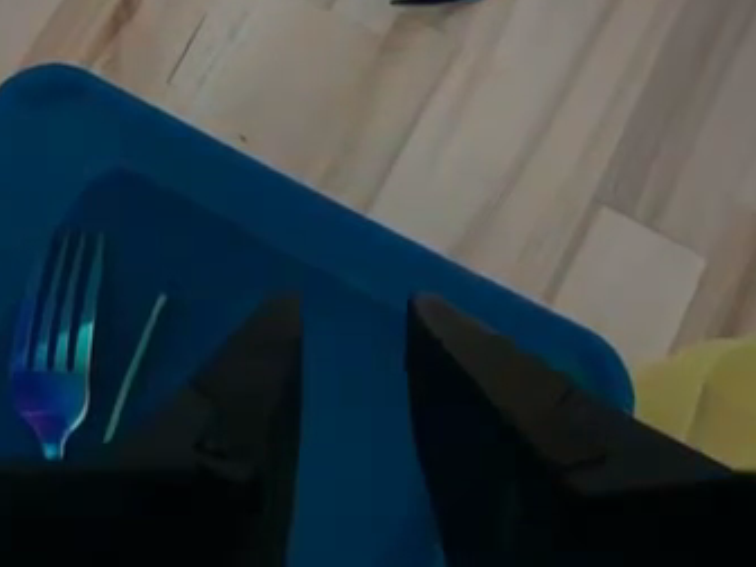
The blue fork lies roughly 15.3cm from the fingertips.
